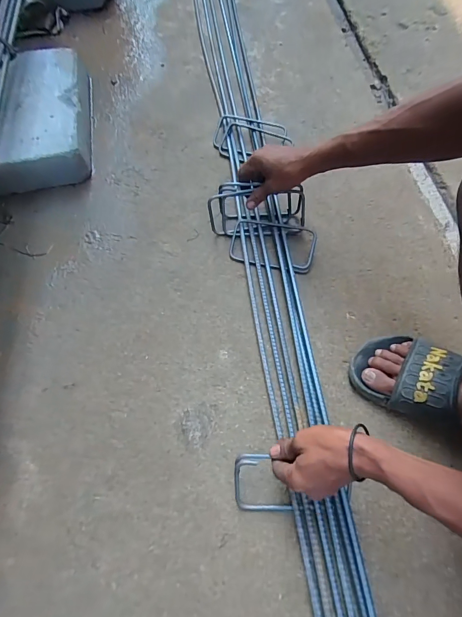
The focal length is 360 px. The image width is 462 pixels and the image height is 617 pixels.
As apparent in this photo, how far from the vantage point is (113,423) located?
0.512 meters

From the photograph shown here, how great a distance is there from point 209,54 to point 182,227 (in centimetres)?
49.5

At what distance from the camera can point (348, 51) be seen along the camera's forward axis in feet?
2.760

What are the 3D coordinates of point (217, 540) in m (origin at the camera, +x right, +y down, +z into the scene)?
(-0.016, 0.286, 0.444)

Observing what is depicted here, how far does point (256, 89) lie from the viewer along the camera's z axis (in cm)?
79.1

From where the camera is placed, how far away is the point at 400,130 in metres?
0.415

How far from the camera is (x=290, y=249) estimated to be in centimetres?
61.1

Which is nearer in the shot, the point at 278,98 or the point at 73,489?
the point at 73,489

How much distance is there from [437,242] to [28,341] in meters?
0.695

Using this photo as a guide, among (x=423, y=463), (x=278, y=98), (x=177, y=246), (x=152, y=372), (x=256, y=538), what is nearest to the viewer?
(x=423, y=463)

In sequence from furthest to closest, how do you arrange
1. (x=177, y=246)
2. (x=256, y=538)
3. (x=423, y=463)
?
1. (x=177, y=246)
2. (x=256, y=538)
3. (x=423, y=463)

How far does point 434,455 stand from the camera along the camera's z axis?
464mm

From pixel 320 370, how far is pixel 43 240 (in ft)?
1.746

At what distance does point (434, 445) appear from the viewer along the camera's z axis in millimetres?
467

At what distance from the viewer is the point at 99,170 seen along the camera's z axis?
720 mm

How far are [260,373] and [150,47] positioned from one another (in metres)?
0.863

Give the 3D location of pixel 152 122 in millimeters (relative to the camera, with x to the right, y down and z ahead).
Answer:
(-166, -395, 763)

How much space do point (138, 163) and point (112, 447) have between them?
0.530 metres

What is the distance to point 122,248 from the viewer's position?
64.2 cm

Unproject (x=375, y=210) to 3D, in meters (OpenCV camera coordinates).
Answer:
(0.265, -0.179, 0.639)

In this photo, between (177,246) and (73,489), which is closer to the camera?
(73,489)

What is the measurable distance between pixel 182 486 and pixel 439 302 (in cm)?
47.1
